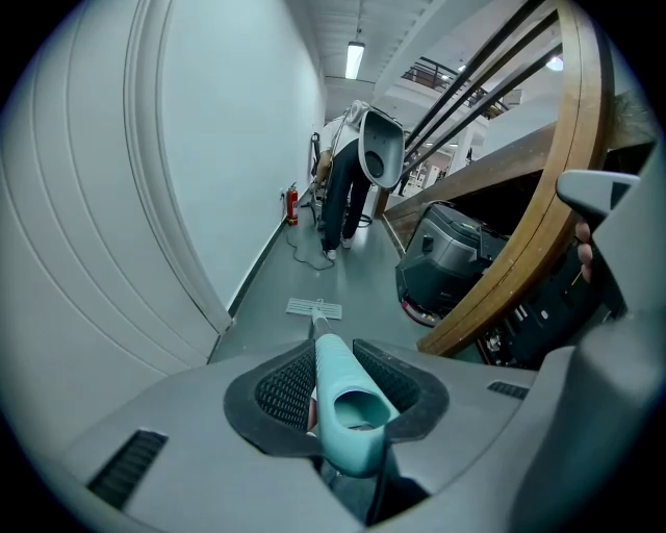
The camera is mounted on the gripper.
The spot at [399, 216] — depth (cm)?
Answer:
205
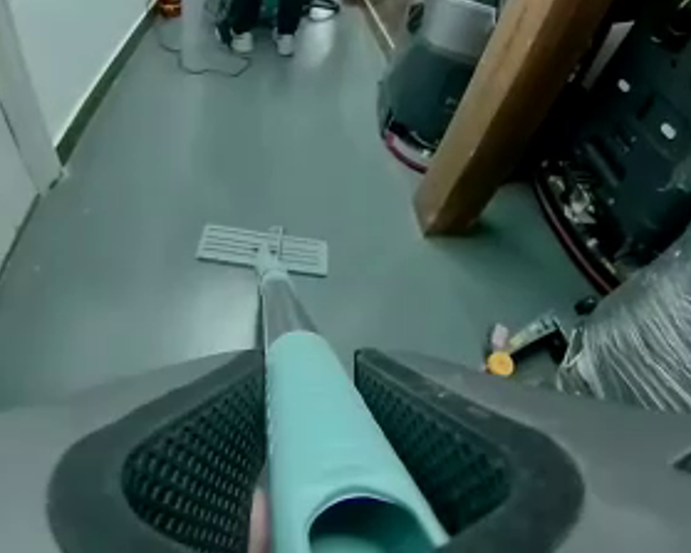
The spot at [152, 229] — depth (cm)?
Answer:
112
